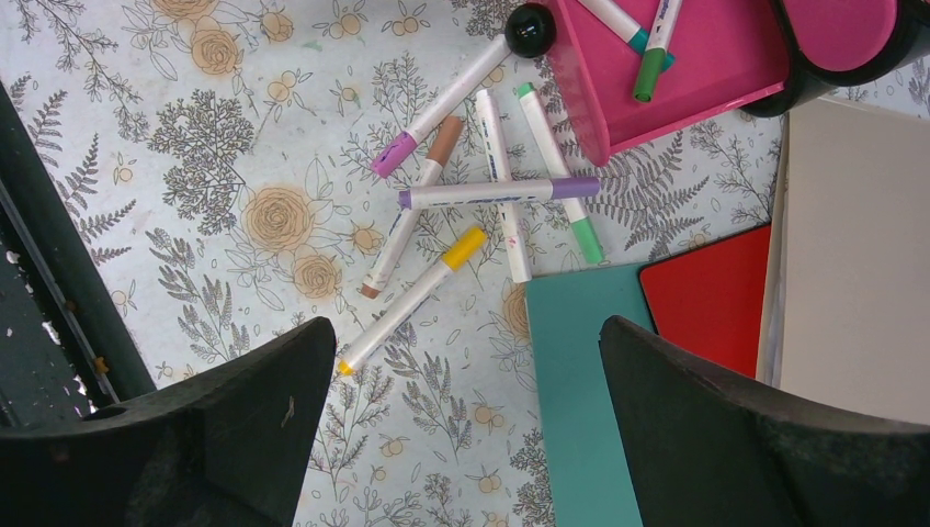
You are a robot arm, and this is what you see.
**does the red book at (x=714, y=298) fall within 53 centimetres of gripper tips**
Yes

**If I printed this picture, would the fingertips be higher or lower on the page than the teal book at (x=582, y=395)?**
Higher

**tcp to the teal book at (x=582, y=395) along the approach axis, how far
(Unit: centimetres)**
5.6 centimetres

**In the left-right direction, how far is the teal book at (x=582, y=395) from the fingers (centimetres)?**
Right by 7.6 centimetres

